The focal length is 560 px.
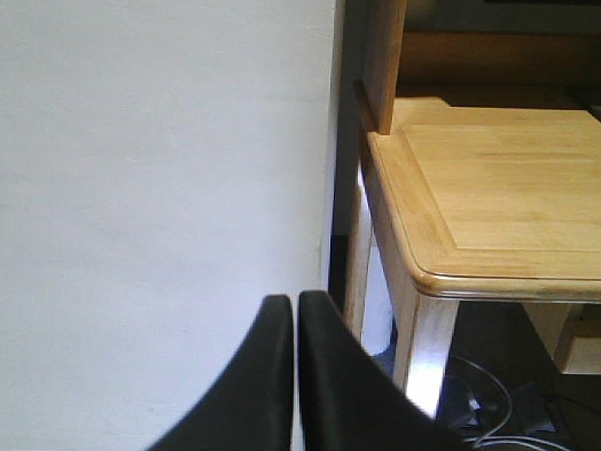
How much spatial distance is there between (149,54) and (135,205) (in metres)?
0.213

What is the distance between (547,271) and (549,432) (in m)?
0.939

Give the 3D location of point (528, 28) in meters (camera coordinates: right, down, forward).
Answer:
(0.359, -0.312, 0.894)

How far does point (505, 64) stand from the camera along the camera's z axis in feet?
2.935

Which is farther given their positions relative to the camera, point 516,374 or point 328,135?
point 516,374

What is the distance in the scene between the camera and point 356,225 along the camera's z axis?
2.911 feet

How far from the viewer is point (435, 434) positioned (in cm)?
7.1

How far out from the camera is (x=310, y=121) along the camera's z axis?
712 millimetres

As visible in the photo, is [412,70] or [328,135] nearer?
[328,135]

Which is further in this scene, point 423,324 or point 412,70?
point 412,70

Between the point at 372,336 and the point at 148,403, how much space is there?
480 millimetres

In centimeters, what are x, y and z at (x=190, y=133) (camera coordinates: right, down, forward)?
(-14.1, -11.8, 72.3)

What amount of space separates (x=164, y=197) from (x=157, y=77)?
0.168 m

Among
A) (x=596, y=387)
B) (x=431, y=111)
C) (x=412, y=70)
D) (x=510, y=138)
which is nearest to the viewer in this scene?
(x=510, y=138)

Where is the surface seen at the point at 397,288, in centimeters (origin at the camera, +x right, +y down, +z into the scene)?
(9.4, 6.1, 56.1)

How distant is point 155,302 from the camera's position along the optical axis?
862 millimetres

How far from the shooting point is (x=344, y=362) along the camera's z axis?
90mm

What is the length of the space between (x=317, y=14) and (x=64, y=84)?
0.319 metres

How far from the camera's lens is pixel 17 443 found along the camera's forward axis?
3.333 feet

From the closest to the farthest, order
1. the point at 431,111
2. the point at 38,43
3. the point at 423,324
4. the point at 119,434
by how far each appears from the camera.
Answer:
the point at 423,324 → the point at 38,43 → the point at 431,111 → the point at 119,434

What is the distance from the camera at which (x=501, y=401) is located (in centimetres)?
133.7

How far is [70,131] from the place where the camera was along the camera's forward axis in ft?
2.359

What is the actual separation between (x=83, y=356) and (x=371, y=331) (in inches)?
22.29
